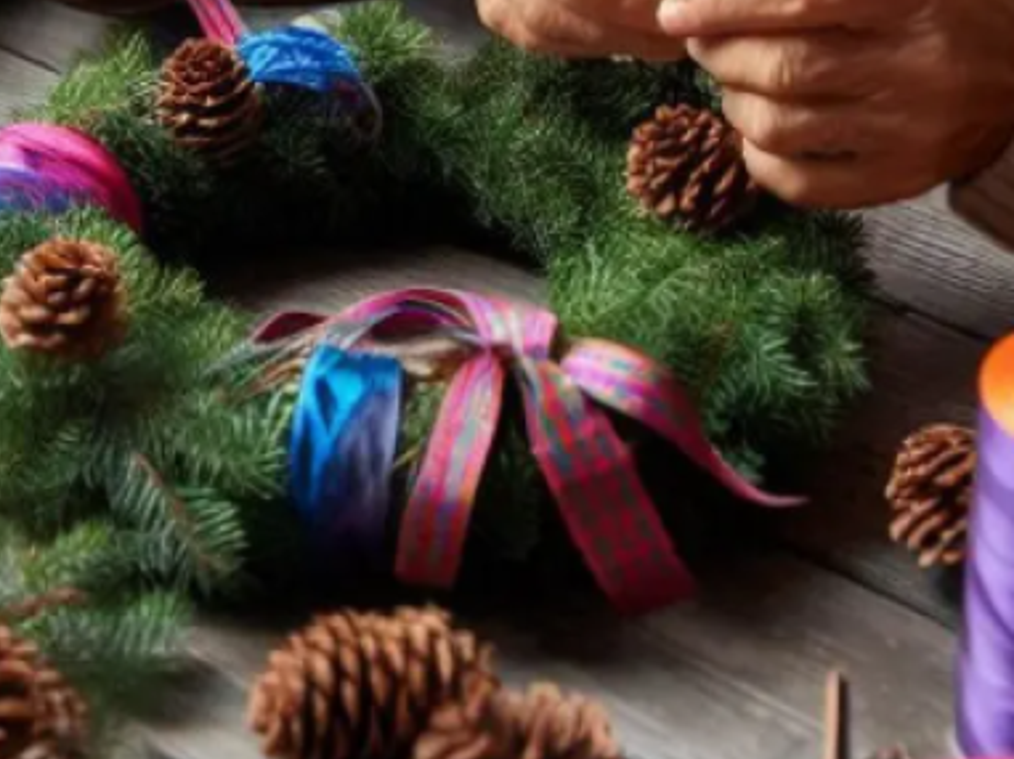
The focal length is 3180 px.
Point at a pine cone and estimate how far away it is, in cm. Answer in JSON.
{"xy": [362, 688], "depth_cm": 87.4}
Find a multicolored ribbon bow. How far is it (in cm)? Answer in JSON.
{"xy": [553, 433], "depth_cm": 93.9}
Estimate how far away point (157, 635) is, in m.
0.910
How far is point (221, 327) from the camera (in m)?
0.992
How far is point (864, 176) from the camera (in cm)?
100.8
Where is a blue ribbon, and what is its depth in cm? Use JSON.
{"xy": [346, 449], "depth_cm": 93.4}
